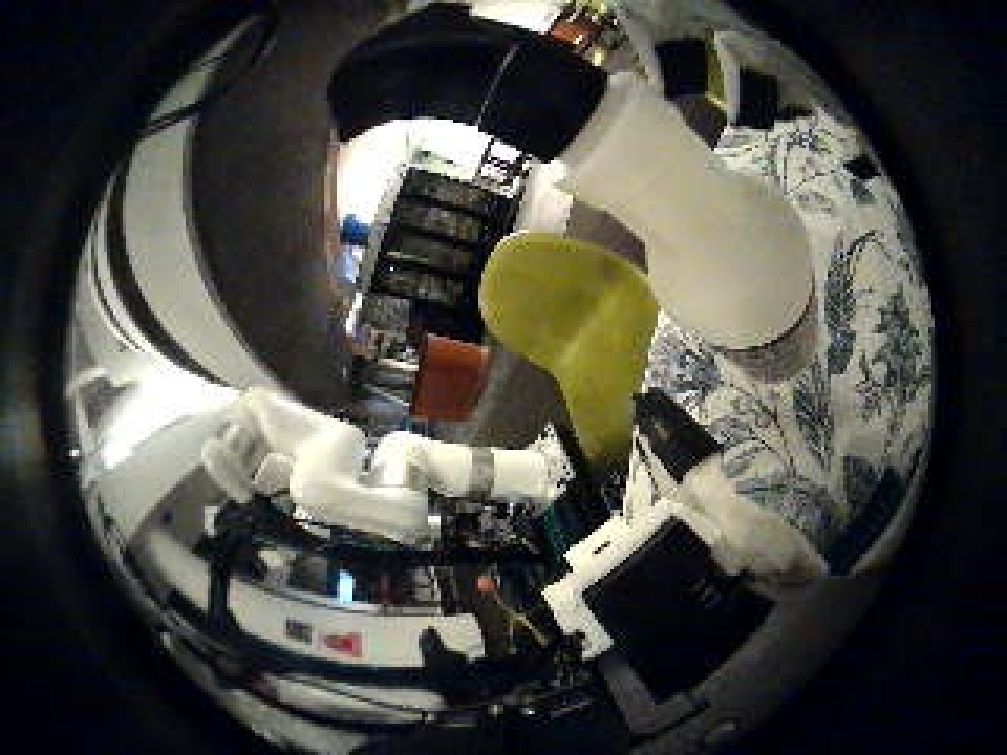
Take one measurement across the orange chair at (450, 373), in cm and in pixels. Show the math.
True size ≈ 98.8 cm
Endpoints: (441, 419), (457, 342)
Size in the image = sqrt((457 - 441)^2 + (419 - 342)^2) = 79 px
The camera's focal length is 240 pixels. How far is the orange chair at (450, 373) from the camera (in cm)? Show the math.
Distance = focal length * true size / size in the image = 240 * 98.8 / 79 = 300.2 cm
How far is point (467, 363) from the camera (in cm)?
288.4
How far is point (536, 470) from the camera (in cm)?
42.7
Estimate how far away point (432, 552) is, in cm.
29.7
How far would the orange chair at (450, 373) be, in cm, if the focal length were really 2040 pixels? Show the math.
Distance = focal length * true size / size in the image = 2040 * 98.8 / 79 = 2551.3 cm
